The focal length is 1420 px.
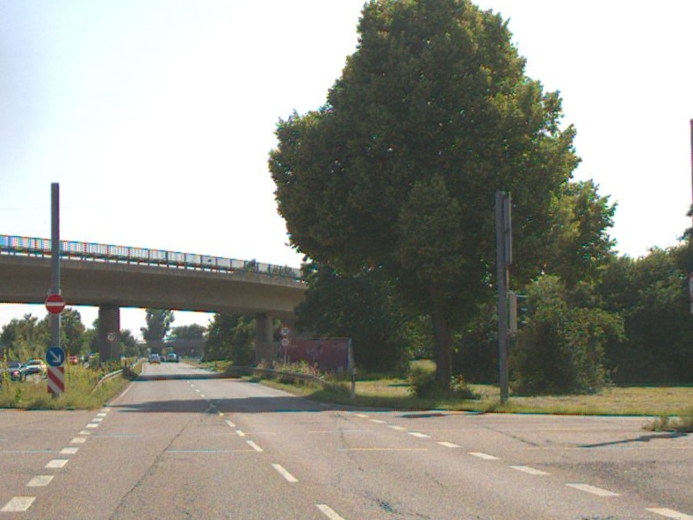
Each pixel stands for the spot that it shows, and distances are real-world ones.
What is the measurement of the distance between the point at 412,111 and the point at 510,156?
4156 millimetres

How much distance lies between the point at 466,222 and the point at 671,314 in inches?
1189

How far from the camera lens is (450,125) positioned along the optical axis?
52456mm

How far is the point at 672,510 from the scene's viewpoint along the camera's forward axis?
14575mm

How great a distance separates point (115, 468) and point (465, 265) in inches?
1439

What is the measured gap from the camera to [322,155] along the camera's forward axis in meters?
52.8

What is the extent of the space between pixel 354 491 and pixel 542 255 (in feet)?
115

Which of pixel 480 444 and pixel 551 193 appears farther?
pixel 551 193

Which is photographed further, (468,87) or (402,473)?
(468,87)

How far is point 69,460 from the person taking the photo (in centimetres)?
2117

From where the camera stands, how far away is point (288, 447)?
24.7 meters

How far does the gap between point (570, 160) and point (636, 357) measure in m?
28.0

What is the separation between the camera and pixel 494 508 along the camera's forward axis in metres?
14.8

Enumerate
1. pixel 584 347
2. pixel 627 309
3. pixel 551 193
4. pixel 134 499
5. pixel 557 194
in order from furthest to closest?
pixel 627 309, pixel 584 347, pixel 557 194, pixel 551 193, pixel 134 499

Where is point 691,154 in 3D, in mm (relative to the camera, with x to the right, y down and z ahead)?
(7434, -2150, 31883)

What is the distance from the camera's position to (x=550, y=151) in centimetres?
5231

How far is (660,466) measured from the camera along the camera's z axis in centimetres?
2063

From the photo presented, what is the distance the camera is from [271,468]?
19820 millimetres

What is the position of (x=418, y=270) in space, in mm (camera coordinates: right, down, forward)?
(2550, 365, 51533)

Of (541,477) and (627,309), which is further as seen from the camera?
(627,309)

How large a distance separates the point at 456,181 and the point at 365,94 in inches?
175

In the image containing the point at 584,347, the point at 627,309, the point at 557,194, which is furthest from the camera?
the point at 627,309

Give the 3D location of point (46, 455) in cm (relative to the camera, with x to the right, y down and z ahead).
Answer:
(-475, 295, 2207)
